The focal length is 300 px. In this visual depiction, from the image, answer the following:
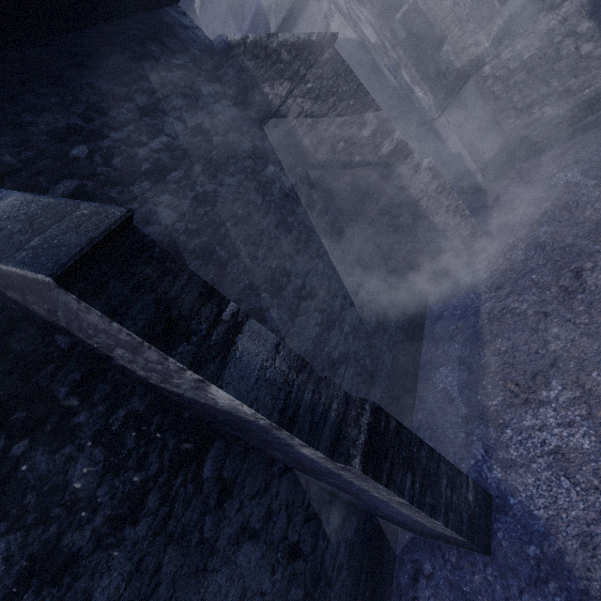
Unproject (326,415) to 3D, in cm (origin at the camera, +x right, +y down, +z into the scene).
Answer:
(23, 100, 262)

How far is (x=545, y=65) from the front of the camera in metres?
6.10

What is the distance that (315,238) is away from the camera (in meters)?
4.97

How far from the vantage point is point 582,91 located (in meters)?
6.17

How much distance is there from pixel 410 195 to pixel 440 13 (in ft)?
13.6

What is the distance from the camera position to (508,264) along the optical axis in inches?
220

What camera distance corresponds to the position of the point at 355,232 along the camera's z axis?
5754 millimetres

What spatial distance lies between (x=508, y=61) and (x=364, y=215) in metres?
4.58

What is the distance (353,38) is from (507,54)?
4.31 metres

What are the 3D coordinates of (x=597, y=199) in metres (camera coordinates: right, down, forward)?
(4.99, -1.69, 5.04)

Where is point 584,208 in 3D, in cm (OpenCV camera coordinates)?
(485, -158, 513)

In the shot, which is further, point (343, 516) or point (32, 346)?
point (343, 516)

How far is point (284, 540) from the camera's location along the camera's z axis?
314cm

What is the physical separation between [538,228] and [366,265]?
326cm

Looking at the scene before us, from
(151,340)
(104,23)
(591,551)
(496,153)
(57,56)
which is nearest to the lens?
(151,340)

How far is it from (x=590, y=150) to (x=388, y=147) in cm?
412

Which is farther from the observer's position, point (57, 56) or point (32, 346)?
point (57, 56)

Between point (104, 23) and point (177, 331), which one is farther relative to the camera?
point (104, 23)

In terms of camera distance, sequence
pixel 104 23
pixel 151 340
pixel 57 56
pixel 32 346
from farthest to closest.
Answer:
1. pixel 104 23
2. pixel 57 56
3. pixel 32 346
4. pixel 151 340

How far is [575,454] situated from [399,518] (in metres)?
2.04

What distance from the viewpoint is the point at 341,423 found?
2695 mm

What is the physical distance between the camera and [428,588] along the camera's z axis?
3488 millimetres

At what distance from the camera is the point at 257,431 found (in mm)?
2682
